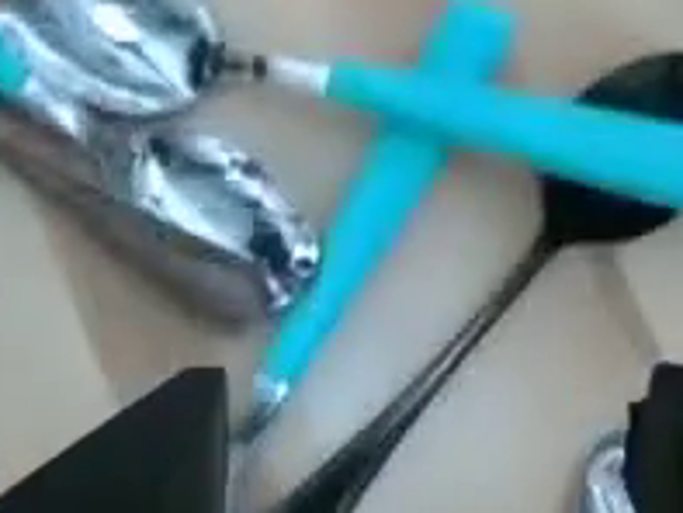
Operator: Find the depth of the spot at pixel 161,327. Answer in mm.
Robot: 275 millimetres
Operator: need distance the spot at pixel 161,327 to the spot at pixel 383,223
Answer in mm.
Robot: 60 millimetres
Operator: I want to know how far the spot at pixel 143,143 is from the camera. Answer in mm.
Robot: 277 millimetres
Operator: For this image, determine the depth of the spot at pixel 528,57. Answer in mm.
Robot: 299 millimetres
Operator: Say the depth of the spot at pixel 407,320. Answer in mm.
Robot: 282 millimetres
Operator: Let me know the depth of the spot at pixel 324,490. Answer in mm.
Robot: 271 millimetres
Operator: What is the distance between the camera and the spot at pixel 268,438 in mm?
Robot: 273 millimetres
